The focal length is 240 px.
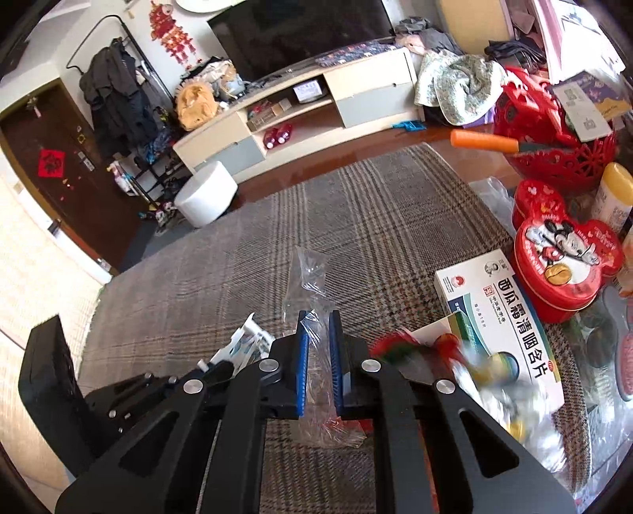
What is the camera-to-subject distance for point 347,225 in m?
0.305

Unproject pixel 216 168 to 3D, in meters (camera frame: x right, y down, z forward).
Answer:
(-0.549, -0.496, 1.182)

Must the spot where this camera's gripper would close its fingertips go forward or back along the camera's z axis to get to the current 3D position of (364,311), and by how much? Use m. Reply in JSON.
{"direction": "forward", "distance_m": 0.098}

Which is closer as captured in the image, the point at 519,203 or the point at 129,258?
the point at 519,203

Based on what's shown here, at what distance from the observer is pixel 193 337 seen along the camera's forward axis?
0.291 meters

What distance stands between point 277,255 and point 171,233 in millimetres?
1485

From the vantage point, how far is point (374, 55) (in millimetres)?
881

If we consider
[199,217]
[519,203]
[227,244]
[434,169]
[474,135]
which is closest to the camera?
[519,203]

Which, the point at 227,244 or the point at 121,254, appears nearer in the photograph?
the point at 227,244

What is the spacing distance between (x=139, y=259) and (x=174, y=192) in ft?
1.984

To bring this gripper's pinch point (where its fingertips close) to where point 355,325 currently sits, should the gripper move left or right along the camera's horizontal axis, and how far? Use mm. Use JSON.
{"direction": "right", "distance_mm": 35}

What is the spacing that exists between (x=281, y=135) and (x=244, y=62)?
610mm

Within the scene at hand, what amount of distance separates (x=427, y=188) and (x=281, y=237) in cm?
21.3

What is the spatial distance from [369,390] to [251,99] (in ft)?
4.775

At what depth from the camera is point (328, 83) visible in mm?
1010

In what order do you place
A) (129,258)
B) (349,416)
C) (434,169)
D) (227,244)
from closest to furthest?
(349,416) → (434,169) → (227,244) → (129,258)

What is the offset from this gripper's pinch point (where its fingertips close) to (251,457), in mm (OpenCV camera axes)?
(-17, 10, -88)

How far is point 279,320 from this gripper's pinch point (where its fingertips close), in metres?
0.138

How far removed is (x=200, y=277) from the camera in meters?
0.361

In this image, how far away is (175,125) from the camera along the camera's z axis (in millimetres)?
1381

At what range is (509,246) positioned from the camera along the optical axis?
0.637 ft

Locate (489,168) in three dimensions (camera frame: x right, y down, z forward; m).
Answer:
(0.716, -0.380, 0.773)

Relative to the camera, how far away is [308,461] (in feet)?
0.509

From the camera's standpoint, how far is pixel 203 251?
0.404 meters

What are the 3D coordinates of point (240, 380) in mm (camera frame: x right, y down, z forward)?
(-25, 39, 69)

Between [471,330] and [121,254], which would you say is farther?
[121,254]

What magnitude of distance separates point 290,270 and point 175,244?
0.334 m
